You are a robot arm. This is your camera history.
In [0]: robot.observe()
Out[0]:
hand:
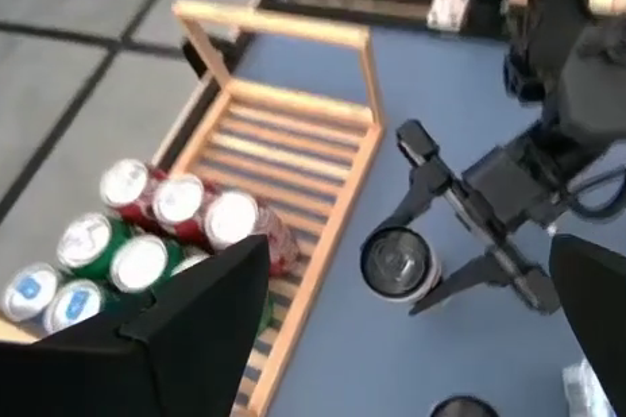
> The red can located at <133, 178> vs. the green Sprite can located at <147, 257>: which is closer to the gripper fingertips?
green Sprite can
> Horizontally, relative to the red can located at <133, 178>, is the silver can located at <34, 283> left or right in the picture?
left
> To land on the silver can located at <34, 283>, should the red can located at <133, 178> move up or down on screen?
down
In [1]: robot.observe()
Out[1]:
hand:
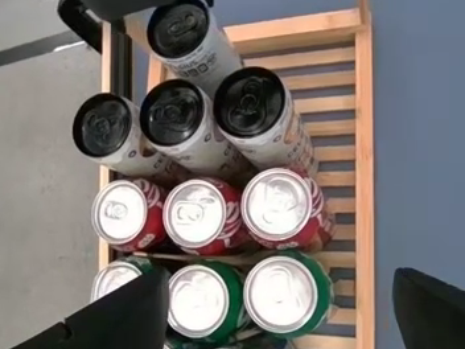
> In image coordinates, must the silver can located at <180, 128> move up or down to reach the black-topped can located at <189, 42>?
up
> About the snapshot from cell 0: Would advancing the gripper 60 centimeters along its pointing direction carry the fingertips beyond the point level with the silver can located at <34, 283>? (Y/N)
Y
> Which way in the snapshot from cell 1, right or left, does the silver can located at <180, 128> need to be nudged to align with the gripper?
right
